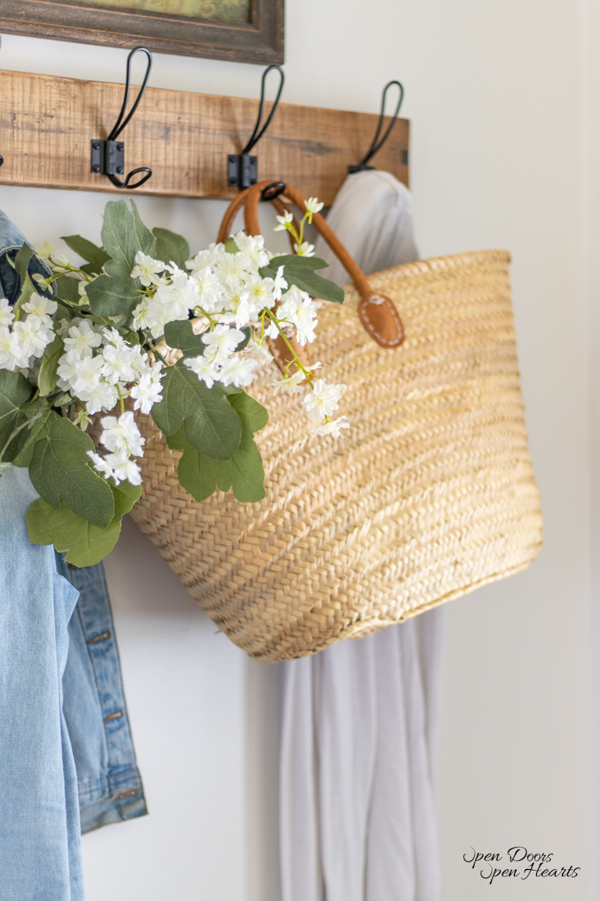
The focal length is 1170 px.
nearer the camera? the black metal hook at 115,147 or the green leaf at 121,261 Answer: the green leaf
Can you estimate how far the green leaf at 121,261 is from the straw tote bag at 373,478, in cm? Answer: 29.6cm
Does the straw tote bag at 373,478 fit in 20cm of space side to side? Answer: no
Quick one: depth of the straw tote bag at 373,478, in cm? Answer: 104.0cm
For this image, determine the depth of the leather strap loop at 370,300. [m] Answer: 1.083m
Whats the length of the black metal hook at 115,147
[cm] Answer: 13.4cm
